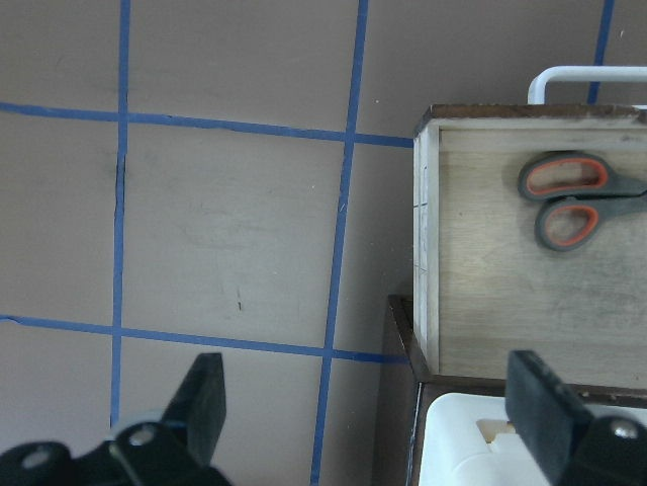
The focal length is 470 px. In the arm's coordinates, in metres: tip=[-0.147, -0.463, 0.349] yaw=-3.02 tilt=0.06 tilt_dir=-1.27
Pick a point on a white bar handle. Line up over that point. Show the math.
White bar handle: pixel (560, 73)
Where the gripper would land: (354, 231)
Offset right in the picture ≈ 0.151 m
Offset up in the picture ≈ 0.131 m
Picture right, in the arm's axes = (cos(yaw), sin(yaw)) = (cos(-3.02), sin(-3.02)) = (-0.993, -0.121)
Picture up, in the arm's axes = (-sin(yaw), cos(yaw)) = (0.121, -0.993)
Move = offset right · picture right + offset up · picture up = 0.151 · (-0.993, -0.121) + 0.131 · (0.121, -0.993) = (-0.134, -0.148) m
New position = tip + move = (-0.147, -0.463) + (-0.134, -0.148) = (-0.281, -0.611) m
Distance to move = √((-0.134)² + (-0.148)²) = 0.200 m
Lined up before the move (within 0.02 m)? 0.200 ≥ 0.02, so no
